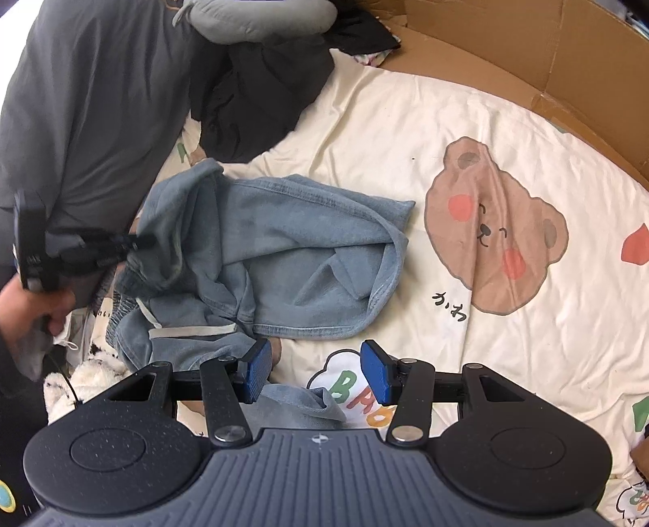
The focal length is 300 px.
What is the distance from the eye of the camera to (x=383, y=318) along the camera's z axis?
0.363 m

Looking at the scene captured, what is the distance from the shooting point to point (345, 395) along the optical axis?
358mm

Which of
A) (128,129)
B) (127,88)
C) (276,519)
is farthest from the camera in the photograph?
(128,129)

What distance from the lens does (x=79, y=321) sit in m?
0.572

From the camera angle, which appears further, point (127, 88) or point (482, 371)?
point (127, 88)

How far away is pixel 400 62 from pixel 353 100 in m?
0.149

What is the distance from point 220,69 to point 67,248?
0.414 meters

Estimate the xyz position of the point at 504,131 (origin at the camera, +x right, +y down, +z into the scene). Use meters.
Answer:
(0.265, -0.206, 0.340)

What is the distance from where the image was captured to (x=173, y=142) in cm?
54.6

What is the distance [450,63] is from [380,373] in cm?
55.5

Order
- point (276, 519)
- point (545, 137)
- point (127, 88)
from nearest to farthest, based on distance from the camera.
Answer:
1. point (276, 519)
2. point (545, 137)
3. point (127, 88)

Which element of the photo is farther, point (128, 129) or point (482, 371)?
point (128, 129)

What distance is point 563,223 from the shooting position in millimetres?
296

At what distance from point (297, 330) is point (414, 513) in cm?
35.9

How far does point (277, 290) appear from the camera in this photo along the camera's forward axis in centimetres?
41.8

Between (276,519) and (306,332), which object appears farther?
(306,332)

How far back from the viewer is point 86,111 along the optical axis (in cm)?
36.6

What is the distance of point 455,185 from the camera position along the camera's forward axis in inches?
13.97

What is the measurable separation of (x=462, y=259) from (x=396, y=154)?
0.172 meters

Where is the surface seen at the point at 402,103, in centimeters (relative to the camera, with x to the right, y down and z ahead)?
(12.7, -26.4, 40.0)

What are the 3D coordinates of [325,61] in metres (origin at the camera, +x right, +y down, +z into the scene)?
(0.007, -0.331, 0.383)

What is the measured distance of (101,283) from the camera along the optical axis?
59.2 centimetres

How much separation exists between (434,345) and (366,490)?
323 millimetres
